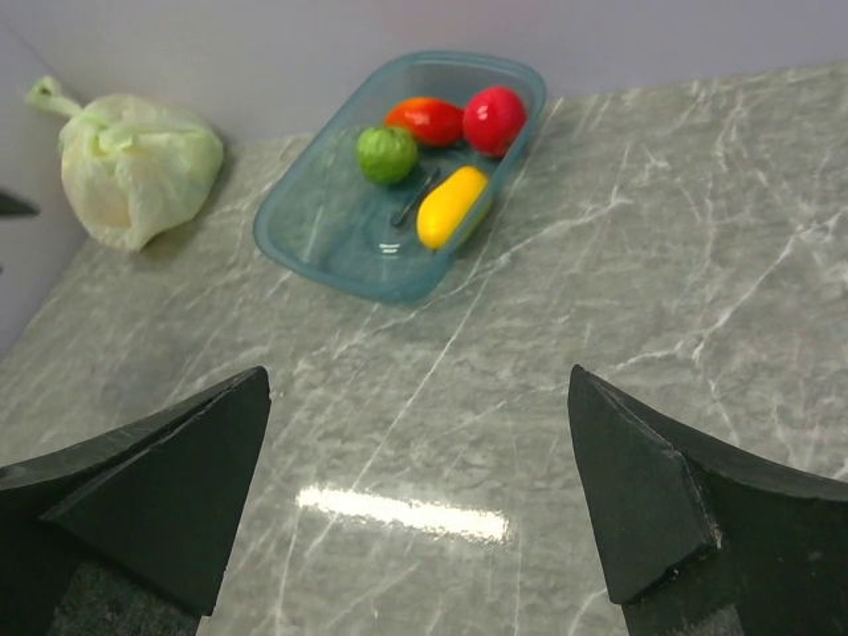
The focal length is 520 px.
Q1. What would you say the width of the green round fruit at (387, 151) is, in mm?
A1. 71

Q2. How far is the yellow oval fruit at (448, 204) from where the picture was taken, in mm?
A2. 564

Q3. Could you estimate how far the green round fruit at (387, 151) is from the camera, in mm?
A3. 624

Q4. how long is the thing, the yellow oval fruit at (448, 204)
Give it in mm.
A4. 106

